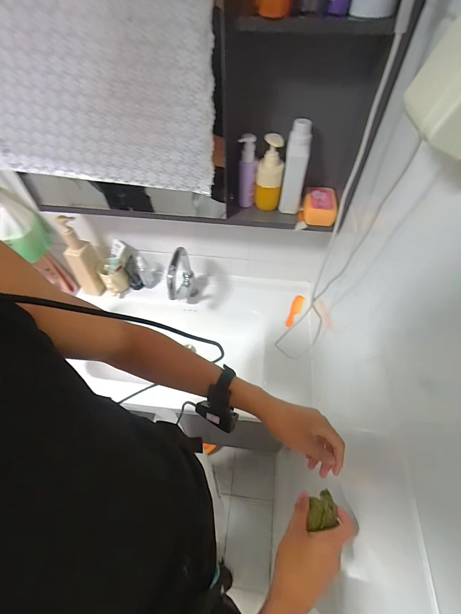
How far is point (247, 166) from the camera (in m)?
0.639
